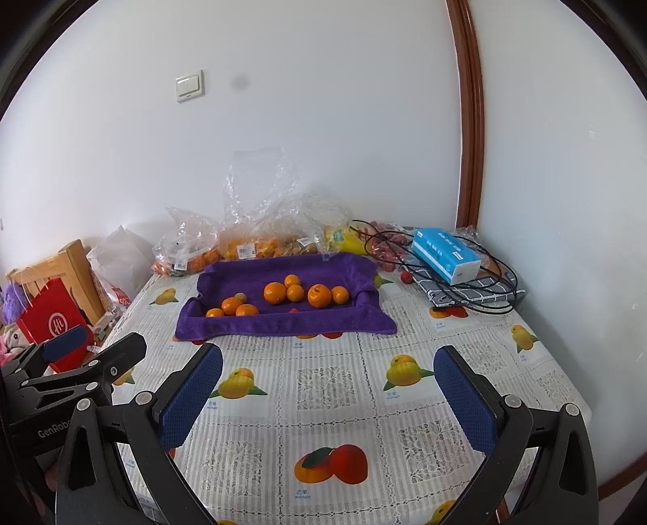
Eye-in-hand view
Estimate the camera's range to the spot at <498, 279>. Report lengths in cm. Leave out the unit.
47.9
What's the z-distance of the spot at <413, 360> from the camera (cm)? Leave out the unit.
34.0
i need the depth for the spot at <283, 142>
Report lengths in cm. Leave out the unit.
61.6
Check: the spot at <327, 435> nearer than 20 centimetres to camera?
no
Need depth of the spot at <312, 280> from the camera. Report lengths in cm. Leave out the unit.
54.0
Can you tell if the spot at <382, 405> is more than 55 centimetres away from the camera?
no
